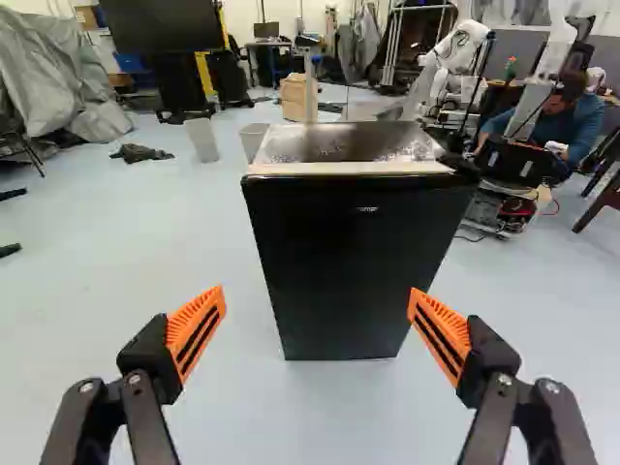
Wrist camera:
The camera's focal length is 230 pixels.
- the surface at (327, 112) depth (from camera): 441cm
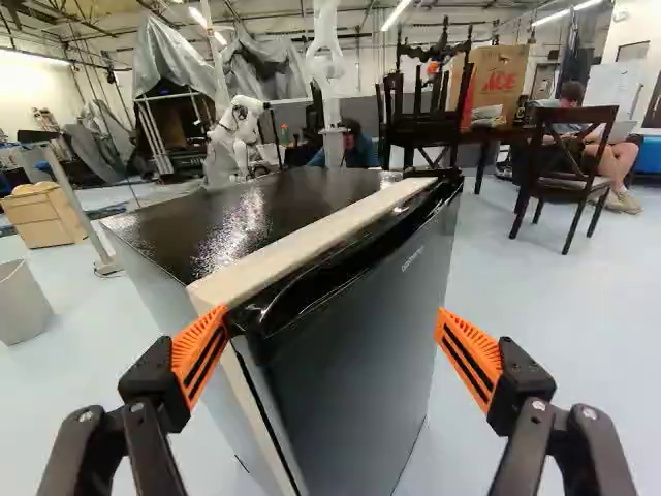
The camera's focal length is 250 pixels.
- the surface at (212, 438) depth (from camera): 82cm
